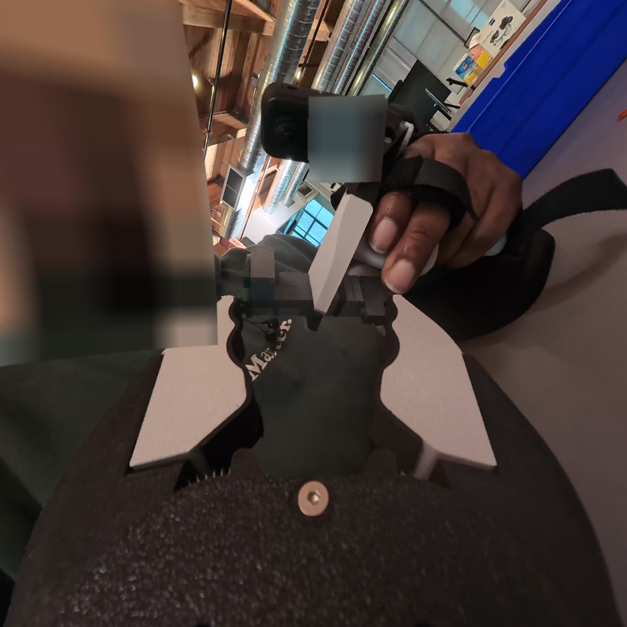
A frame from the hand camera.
**Question:** Checking: how far is the surface at (x=561, y=429) from the dark grey lego assembly at (x=359, y=298) in m?
**Answer:** 0.121

**Question:** Camera-to-surface at (x=447, y=361) range in m?
**Answer:** 0.085

**Question:** Which is the closer of the two, the dark grey lego assembly at (x=359, y=298) or the surface at (x=410, y=115)?
**Answer:** dark grey lego assembly at (x=359, y=298)

